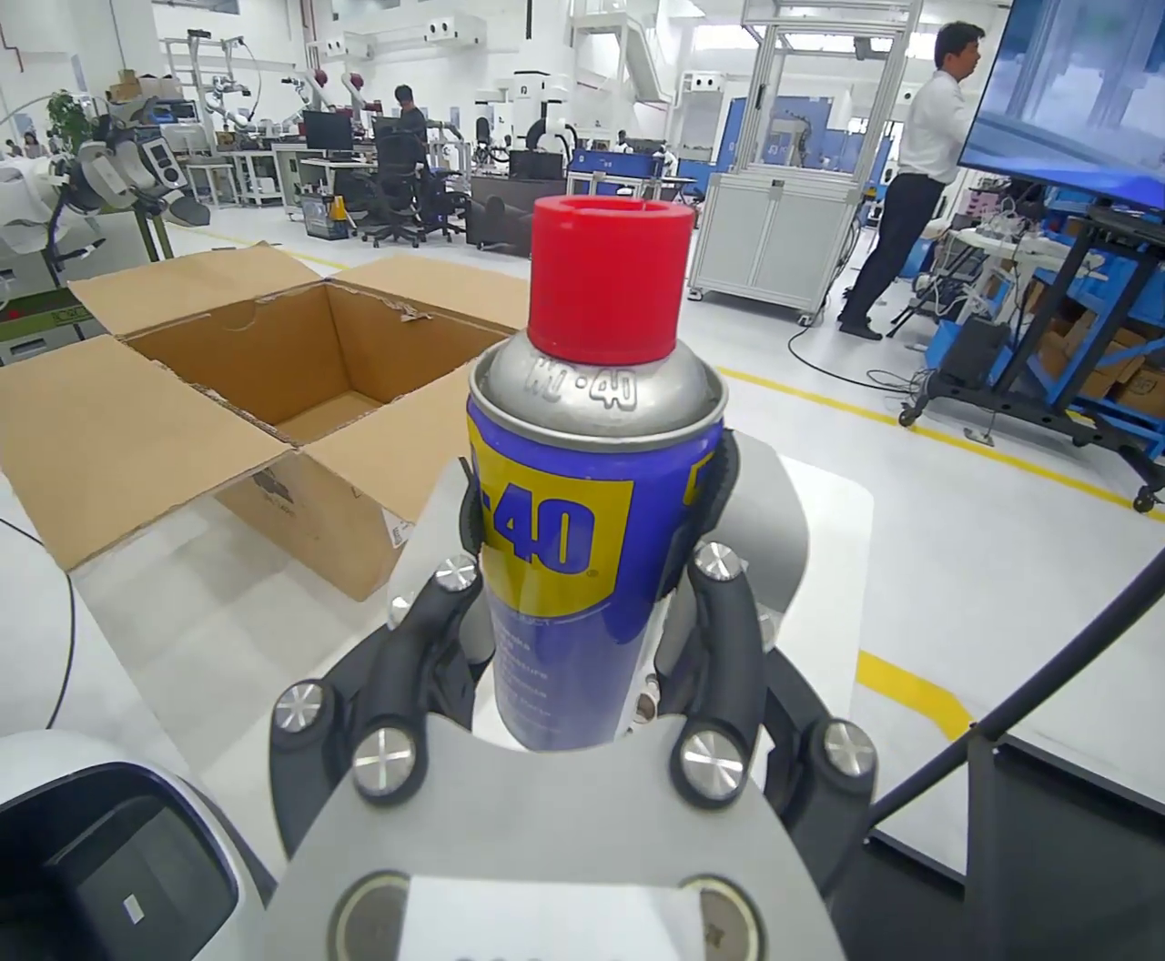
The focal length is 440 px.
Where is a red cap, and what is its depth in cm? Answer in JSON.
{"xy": [608, 268], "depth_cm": 8.0}
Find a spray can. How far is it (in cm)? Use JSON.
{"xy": [596, 421], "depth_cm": 8.5}
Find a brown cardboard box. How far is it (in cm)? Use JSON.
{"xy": [301, 399], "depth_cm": 55.4}
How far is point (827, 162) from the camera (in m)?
2.969
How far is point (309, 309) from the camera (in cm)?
52.3
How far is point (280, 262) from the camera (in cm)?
53.3
